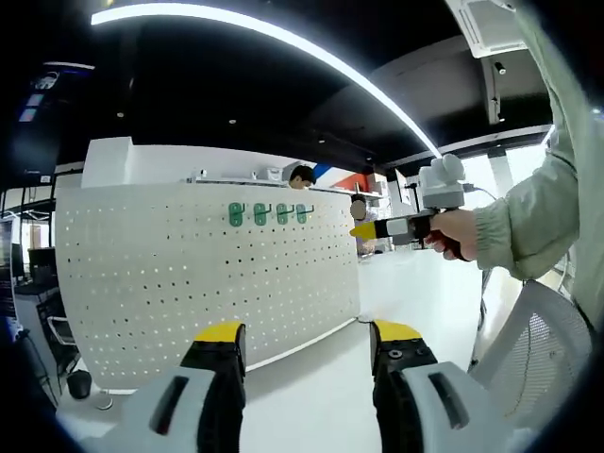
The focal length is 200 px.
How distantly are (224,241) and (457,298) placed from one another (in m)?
0.699

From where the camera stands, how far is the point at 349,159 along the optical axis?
4219 millimetres

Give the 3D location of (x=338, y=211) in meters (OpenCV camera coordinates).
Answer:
(0.088, -0.051, 0.530)

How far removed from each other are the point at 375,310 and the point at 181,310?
54.6 centimetres

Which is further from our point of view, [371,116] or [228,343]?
[371,116]

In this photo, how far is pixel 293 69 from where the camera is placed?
69.72 inches

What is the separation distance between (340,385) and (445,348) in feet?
0.753

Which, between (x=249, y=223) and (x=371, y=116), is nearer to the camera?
(x=249, y=223)

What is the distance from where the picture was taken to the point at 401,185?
1.955m

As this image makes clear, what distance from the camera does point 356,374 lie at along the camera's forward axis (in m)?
0.289

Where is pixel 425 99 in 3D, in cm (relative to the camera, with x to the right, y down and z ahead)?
(192.0, -211.1, 225.8)

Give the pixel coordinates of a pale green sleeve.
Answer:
(533, 222)

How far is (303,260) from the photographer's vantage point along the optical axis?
1.446ft

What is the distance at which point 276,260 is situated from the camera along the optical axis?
398 mm

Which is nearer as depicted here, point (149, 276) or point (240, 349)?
point (240, 349)

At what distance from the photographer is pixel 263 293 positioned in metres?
0.371

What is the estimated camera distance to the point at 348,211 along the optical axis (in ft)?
1.838

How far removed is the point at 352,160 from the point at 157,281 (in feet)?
14.913
